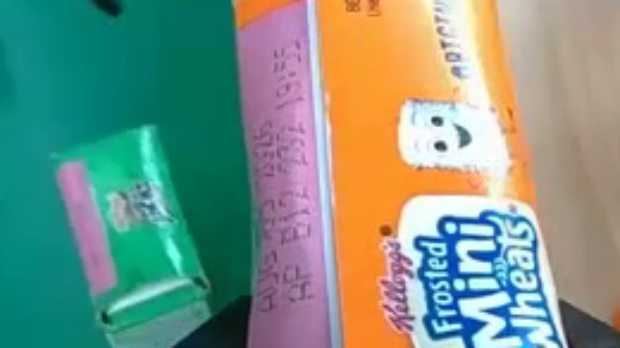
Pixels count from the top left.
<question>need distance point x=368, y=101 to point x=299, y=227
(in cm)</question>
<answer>The distance is about 2 cm.</answer>
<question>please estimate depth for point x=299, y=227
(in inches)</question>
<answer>The depth is 3 in.</answer>
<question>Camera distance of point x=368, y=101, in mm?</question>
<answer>Somewhere near 95 mm.</answer>
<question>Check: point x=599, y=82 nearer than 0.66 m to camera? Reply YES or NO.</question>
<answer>YES.</answer>
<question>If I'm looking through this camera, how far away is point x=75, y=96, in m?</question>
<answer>About 0.45 m from the camera.</answer>
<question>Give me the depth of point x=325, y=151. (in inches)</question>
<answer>4 in from the camera.</answer>
